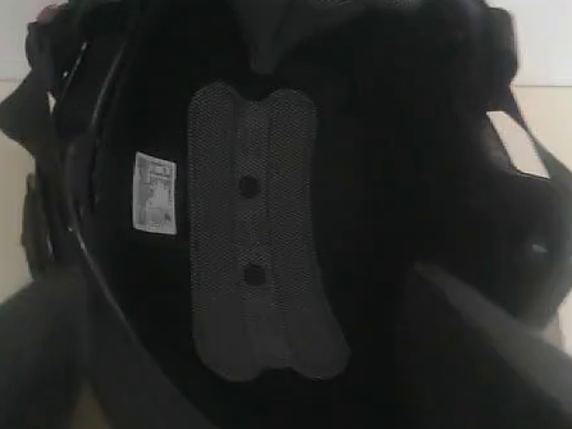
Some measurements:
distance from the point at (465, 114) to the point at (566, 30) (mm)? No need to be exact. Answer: Roughly 251mm
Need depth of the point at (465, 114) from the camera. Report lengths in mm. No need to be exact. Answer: Roughly 313mm
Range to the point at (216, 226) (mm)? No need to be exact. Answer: Roughly 326mm
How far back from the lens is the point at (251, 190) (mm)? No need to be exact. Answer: Roughly 334mm
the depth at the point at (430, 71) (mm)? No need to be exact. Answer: Roughly 317mm
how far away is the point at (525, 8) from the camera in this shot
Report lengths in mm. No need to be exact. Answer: Roughly 470mm
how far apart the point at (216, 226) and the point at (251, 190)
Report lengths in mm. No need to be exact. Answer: Roughly 27mm
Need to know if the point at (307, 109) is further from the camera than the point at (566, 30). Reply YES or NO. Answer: NO
